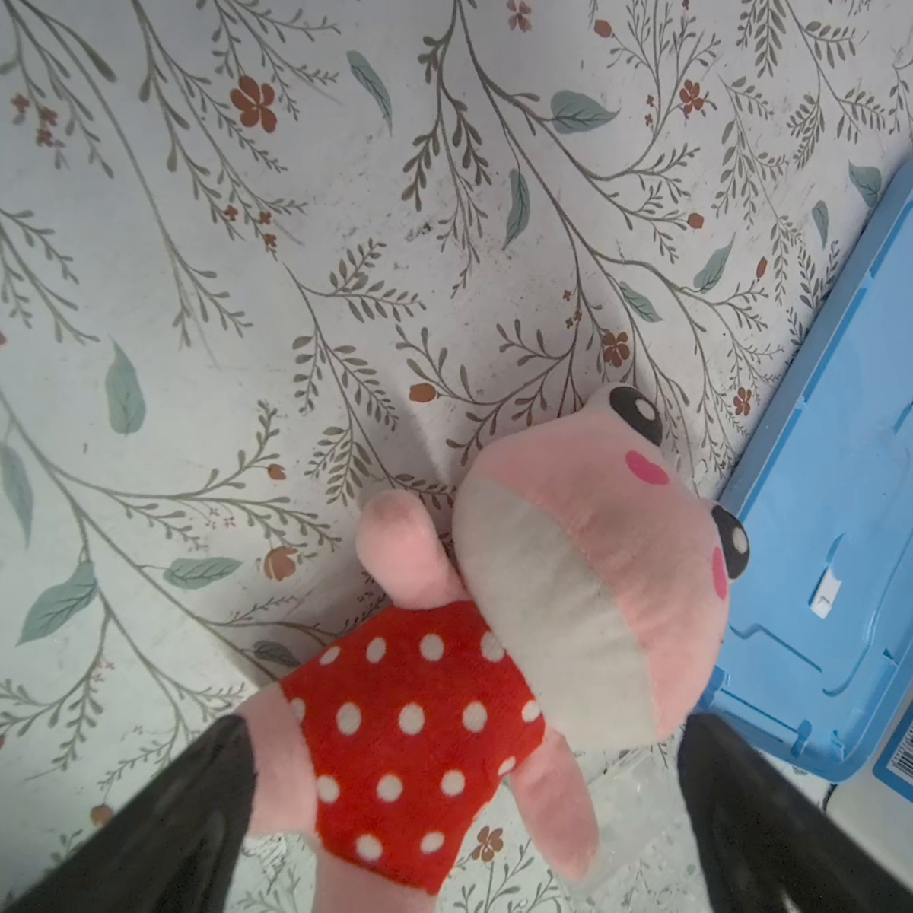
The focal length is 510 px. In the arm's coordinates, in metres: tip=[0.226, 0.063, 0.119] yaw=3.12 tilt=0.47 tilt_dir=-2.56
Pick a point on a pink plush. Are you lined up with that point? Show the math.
Pink plush: at (576, 569)
Spot straight below the gripper: (372, 568)
Error right in the image ≈ 0.053 m
Error up in the image ≈ 0.005 m
Image right, in the arm's axes = (cos(yaw), sin(yaw)) = (cos(3.12), sin(3.12)) = (-1.000, 0.022)
Image up, in the arm's axes = (-sin(yaw), cos(yaw)) = (-0.022, -1.000)
Move = error right * image right + error up * image up = 0.053 * (-1.000, 0.022) + 0.005 * (-0.022, -1.000) = (-0.053, -0.004) m
Target = tip + move = (0.226, 0.063) + (-0.053, -0.004) = (0.173, 0.059) m
Distance to move = sqrt((-0.053)^2 + (-0.004)^2) = 0.053 m
Lined up (within 0.02 m)? 0.053 >= 0.02, so no
